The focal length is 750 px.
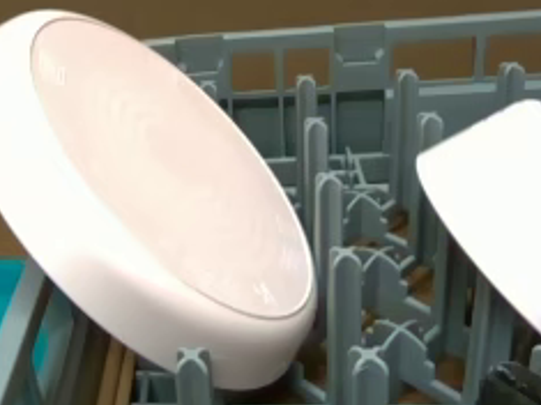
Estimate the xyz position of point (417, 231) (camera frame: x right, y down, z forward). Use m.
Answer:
(0.071, 0.013, 0.402)

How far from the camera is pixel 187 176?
301 millimetres

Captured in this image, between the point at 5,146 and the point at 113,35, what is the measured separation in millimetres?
119

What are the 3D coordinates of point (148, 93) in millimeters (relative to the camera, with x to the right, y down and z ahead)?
(-54, -48, 324)

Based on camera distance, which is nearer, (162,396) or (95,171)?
(95,171)

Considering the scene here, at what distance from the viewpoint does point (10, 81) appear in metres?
0.25

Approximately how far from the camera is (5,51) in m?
0.26

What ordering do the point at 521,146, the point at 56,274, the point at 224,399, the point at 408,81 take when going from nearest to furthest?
the point at 56,274 < the point at 521,146 < the point at 224,399 < the point at 408,81

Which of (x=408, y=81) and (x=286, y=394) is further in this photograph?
(x=408, y=81)

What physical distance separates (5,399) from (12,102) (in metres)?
0.10

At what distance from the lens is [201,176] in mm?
312

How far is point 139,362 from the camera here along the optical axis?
339 millimetres

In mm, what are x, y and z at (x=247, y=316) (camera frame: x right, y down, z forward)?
(-9, 39, 266)

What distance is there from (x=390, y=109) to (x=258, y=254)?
20.5cm

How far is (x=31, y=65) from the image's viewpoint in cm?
25.8

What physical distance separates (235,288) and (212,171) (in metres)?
0.07

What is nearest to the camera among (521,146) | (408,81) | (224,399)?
(521,146)

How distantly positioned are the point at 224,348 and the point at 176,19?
0.41m

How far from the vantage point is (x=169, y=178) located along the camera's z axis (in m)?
0.29

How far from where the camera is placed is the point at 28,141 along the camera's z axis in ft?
0.76

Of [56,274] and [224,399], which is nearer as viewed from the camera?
[56,274]

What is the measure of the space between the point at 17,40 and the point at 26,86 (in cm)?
3.1

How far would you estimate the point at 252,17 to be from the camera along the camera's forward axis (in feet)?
1.99
